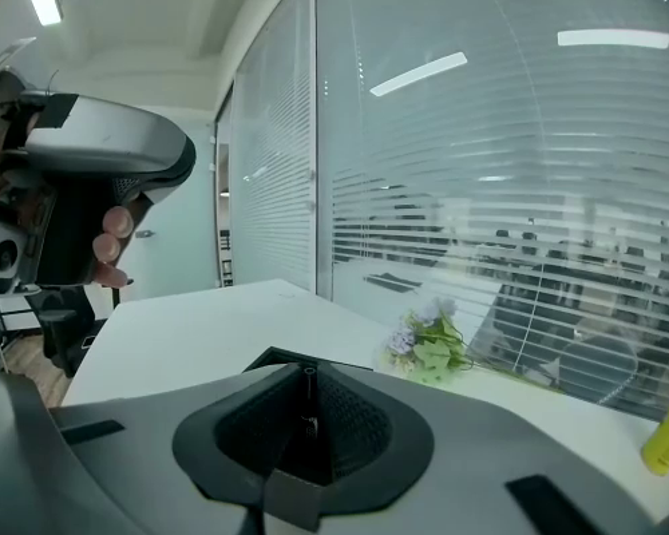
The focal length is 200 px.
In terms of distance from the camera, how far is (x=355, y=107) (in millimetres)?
441

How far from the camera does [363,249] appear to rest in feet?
1.65

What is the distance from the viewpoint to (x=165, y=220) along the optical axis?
169.0 cm

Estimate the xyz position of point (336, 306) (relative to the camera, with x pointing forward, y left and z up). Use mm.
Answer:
(573, -6, -113)

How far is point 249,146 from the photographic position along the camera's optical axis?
3.200 ft

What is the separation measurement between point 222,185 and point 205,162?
331mm

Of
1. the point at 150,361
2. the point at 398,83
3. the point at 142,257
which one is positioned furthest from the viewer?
the point at 142,257

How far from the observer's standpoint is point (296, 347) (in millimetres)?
372

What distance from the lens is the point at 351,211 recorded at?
513 millimetres

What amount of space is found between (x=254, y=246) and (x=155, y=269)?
1648mm

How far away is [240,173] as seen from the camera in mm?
1118

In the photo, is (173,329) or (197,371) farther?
(173,329)

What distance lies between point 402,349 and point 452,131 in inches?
15.12

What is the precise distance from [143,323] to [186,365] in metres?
0.23

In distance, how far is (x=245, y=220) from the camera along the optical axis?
110.5 centimetres

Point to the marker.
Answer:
[307,375]

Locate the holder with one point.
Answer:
(270, 357)

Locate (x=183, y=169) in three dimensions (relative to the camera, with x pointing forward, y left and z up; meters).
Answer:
(0.067, 0.064, 0.042)

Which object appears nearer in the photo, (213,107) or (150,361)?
(150,361)
